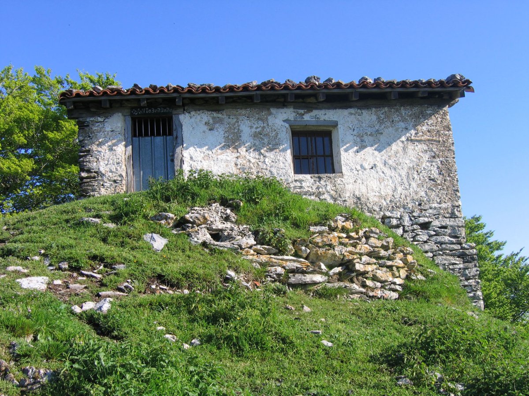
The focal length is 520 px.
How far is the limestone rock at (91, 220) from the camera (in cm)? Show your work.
Edges: (79, 219), (100, 222)
True span ≈ 36.4 cm
Span in the image = √((100 − 79)² + (222 − 219)²) = 21 px
Distance from the camera = focal length × true span ÷ span in the image = 520 × 36.4 ÷ 21 = 901.3 cm
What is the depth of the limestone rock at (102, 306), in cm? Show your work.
Edges: (95, 305), (111, 305)
True span ≈ 18.5 cm
Span in the image = 111 − 95 = 16 px
Distance from the camera = focal length × true span ÷ span in the image = 520 × 18.5 ÷ 16 = 601.2 cm
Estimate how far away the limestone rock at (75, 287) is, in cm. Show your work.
Edges: (68, 285), (86, 287)
True span ≈ 22.8 cm
Span in the image = √((86 − 68)² + (287 − 285)²) = 18 px
Distance from the camera = focal length × true span ÷ span in the image = 520 × 22.8 ÷ 18 = 658.7 cm
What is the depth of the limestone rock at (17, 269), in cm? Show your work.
Edges: (5, 268), (28, 270)
True span ≈ 29.2 cm
Span in the image = √((28 − 5)² + (270 − 268)²) = 23 px
Distance from the camera = focal length × true span ÷ span in the image = 520 × 29.2 ÷ 23 = 660.2 cm
